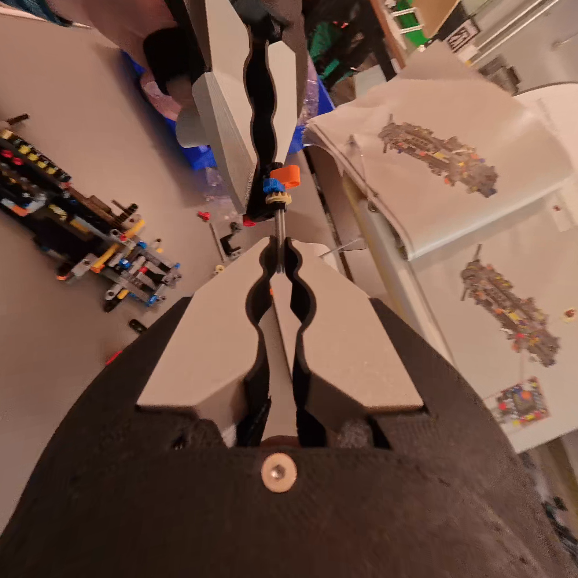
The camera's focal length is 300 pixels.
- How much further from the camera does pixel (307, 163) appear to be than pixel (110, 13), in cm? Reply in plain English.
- The distance from the camera to pixel (307, 163) exceeds that to pixel (110, 13) by 44.4 cm.
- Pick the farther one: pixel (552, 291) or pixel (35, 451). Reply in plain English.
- Out of pixel (552, 291) and pixel (35, 451), the one further from the camera is pixel (552, 291).
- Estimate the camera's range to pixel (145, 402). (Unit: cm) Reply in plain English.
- The distance between the lens and pixel (145, 402) is 6.5 cm.
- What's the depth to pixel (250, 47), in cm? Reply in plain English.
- The distance from the camera to pixel (250, 47) is 14.1 cm.
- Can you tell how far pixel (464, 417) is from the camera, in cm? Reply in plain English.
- Pixel (464, 417) sits 6.5 cm from the camera.
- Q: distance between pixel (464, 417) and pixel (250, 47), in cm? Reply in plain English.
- In the real scene, pixel (464, 417) and pixel (250, 47) are separated by 17.7 cm, point to point.
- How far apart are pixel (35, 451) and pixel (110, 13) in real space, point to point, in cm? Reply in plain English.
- The actual distance between pixel (35, 451) and pixel (110, 13) is close to 30.2 cm.
